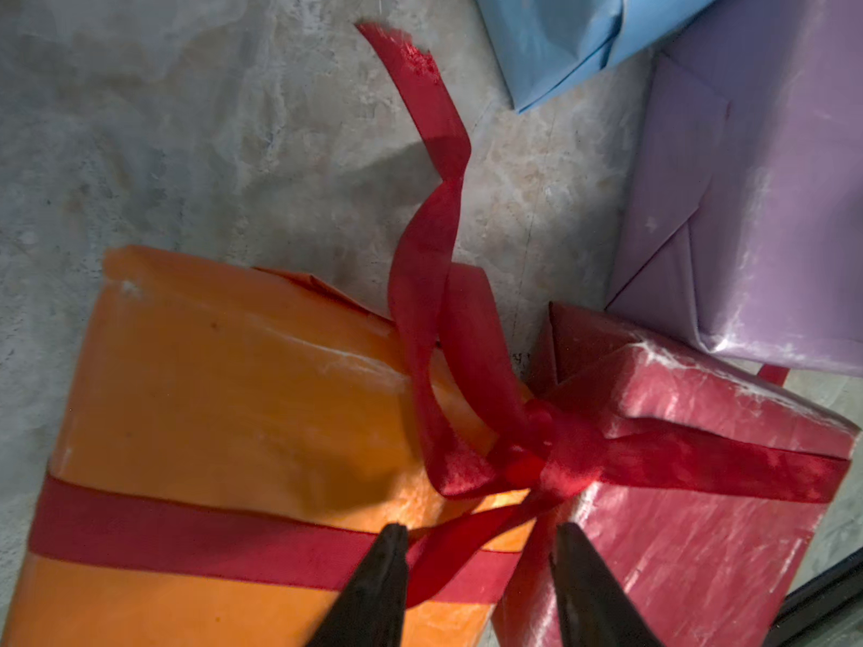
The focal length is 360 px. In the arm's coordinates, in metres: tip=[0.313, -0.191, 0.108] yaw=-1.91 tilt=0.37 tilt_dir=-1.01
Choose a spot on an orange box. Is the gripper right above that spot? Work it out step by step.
Orange box: pixel (240, 398)
Where the gripper would land: (466, 493)
Offset right in the image ≈ -0.059 m
Offset up in the image ≈ 0.033 m
Image right, in the arm's axes = (cos(yaw), sin(yaw)) = (cos(-1.91), sin(-1.91)) = (-0.333, -0.943)
Image up, in the arm's axes = (-sin(yaw), cos(yaw)) = (0.943, -0.333)
Move = offset right · image right + offset up · image up = -0.059 · (-0.333, -0.943) + 0.033 · (0.943, -0.333) = (0.051, 0.045) m
Goal = tip + move = (0.313, -0.191) + (0.051, 0.045) = (0.364, -0.146) m
Length of the move = √(0.051² + 0.045²) = 0.068 m
Lined up (within 0.02 m)? 0.068 ≥ 0.02, so no
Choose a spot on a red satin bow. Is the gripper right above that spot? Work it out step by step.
Red satin bow: pixel (553, 452)
Where the gripper would land: (466, 493)
Offset right in the image ≈ 0.020 m
Offset up in the image ≈ 0.019 m
Image right, in the arm's axes = (cos(yaw), sin(yaw)) = (cos(-1.91), sin(-1.91)) = (-0.333, -0.943)
Image up, in the arm's axes = (-sin(yaw), cos(yaw)) = (0.943, -0.333)
Move = offset right · image right + offset up · image up = 0.020 · (-0.333, -0.943) + 0.019 · (0.943, -0.333) = (0.011, -0.025) m
Goal = tip + move = (0.313, -0.191) + (0.011, -0.025) = (0.324, -0.216) m
Length of the move = √(0.011² + (-0.025)²) = 0.027 m
Lined up (within 0.02 m)? 0.027 ≥ 0.02, so no
